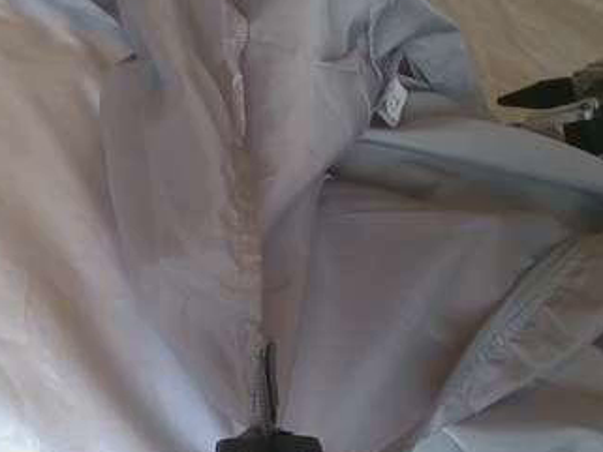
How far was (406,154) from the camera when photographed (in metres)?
0.380

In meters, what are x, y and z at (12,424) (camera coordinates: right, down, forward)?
(-0.085, 0.058, 0.207)

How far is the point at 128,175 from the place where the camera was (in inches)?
11.44

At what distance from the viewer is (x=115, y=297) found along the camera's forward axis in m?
0.257

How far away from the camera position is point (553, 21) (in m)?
1.006

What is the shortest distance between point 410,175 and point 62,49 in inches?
7.05

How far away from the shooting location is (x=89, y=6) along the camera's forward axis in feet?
1.252

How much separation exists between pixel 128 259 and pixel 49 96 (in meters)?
0.092

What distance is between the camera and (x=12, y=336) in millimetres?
222

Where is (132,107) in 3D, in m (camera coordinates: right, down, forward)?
(-0.072, -0.050, 0.313)

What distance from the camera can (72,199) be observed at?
0.274 m

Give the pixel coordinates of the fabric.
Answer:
(239, 158)

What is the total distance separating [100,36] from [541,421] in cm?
27.1

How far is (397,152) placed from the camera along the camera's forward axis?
380 millimetres
